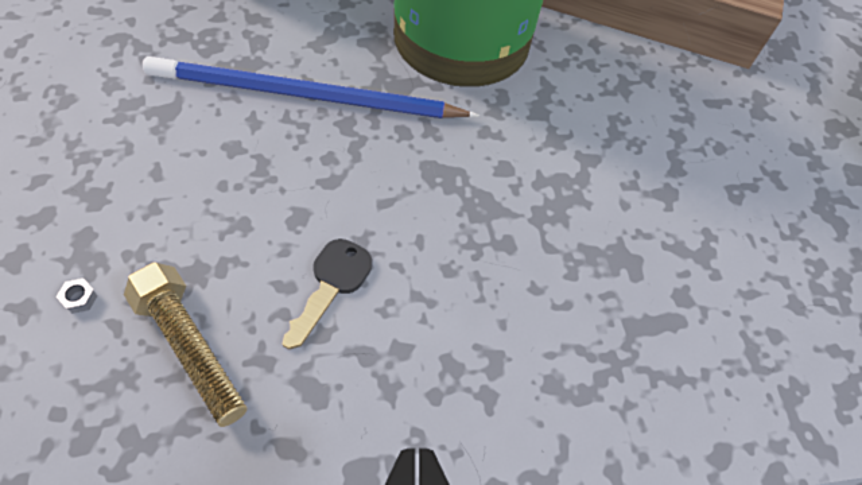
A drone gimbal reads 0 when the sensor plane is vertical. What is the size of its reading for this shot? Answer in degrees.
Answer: 59
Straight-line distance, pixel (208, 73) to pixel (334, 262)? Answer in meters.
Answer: 0.103
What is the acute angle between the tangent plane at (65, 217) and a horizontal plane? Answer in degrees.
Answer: 0
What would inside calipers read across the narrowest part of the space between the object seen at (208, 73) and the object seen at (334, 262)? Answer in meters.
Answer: 0.065
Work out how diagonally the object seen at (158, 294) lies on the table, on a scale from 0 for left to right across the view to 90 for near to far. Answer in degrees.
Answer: 52
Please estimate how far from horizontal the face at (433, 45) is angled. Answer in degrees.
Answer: 90
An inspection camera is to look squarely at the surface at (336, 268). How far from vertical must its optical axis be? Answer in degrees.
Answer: 0
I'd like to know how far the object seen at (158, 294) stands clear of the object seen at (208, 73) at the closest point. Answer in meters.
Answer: 0.089
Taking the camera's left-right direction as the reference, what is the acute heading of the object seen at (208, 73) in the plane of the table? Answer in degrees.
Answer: 7
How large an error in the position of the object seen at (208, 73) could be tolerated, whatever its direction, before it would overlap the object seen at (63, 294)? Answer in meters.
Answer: 0.097
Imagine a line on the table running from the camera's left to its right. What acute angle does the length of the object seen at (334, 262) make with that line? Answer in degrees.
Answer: 62
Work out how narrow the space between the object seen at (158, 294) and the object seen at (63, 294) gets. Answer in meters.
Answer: 0.012
